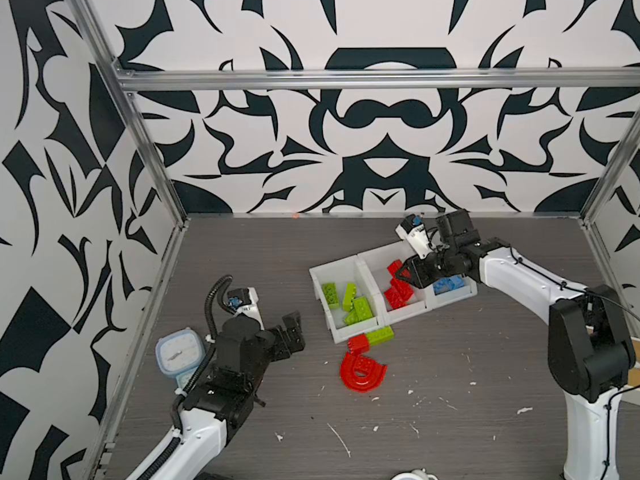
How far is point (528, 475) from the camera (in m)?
0.815
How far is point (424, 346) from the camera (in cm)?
97.7
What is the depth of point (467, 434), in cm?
85.9
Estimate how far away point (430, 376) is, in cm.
94.1
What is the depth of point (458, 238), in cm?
80.0
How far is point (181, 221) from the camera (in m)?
1.265
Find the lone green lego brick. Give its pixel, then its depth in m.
(329, 289), 1.044 m
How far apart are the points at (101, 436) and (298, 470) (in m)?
0.431
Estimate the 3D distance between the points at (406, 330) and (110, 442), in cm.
64.8
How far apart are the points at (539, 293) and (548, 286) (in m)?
0.015
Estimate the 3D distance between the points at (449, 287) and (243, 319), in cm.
53.9
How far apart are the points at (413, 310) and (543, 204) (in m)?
0.568
